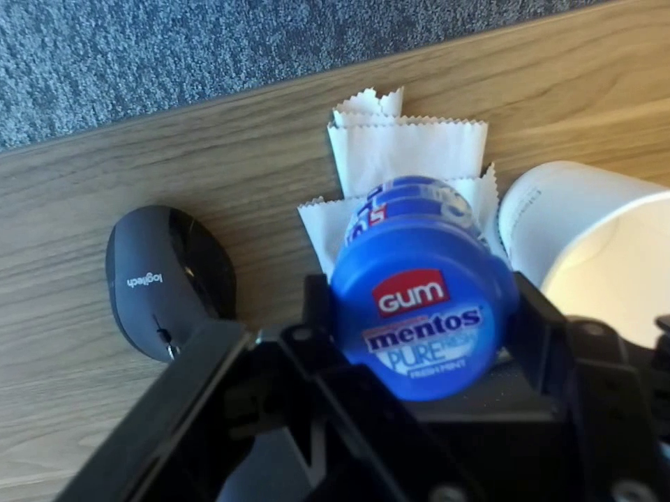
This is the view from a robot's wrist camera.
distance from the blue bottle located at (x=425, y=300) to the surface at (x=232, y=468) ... 65 mm
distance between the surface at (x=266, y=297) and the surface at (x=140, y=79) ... 834 mm
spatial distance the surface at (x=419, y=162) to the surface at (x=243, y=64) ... 786 mm
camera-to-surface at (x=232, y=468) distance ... 113 mm
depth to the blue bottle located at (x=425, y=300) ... 140 mm
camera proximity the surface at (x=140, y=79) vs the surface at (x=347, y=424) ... the surface at (x=347, y=424)
